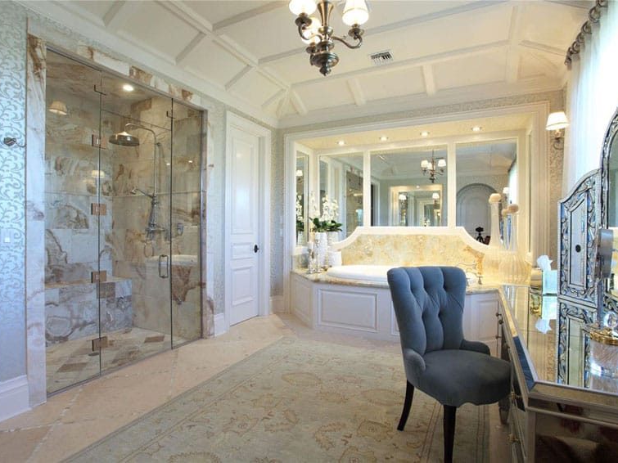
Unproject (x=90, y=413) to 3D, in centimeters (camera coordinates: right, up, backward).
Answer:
(-137, -114, -222)

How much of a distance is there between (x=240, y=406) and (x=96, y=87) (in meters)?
2.75

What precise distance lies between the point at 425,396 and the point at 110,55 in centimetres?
350

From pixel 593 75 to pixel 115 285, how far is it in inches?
170

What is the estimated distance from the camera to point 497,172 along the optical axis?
4220mm

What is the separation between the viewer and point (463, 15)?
9.22 ft

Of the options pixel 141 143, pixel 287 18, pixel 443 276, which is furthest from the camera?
pixel 141 143

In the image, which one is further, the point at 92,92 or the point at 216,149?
the point at 216,149

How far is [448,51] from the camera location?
3.32 m

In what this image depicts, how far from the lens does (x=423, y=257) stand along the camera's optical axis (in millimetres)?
4518

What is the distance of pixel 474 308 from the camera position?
344 cm

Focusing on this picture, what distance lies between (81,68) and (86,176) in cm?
102

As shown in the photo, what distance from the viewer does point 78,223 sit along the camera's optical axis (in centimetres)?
329

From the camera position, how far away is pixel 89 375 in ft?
9.11

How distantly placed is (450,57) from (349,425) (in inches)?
129

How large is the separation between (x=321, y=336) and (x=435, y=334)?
1.93 meters

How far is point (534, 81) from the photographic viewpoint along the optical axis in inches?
136

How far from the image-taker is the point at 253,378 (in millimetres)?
2735

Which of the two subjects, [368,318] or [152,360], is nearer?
[152,360]

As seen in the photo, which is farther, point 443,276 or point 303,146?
point 303,146

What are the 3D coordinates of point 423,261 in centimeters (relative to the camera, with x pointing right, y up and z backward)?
(146, -38, -451)

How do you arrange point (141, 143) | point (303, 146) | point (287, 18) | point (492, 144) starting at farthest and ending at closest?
point (303, 146) > point (492, 144) > point (141, 143) > point (287, 18)

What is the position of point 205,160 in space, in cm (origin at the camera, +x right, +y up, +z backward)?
(-108, 74, -369)
